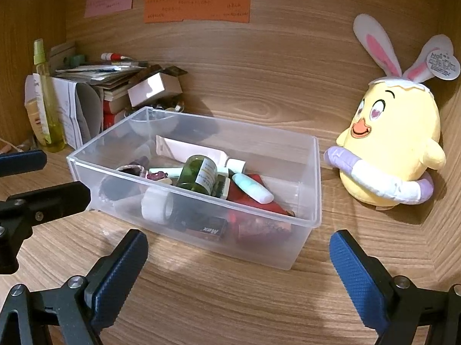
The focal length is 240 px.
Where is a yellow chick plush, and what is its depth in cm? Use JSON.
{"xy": [389, 145], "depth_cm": 22.6}
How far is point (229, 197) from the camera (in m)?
0.272
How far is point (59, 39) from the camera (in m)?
0.395
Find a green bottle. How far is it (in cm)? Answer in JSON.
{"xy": [199, 171], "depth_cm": 25.7}
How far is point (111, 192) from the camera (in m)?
0.218
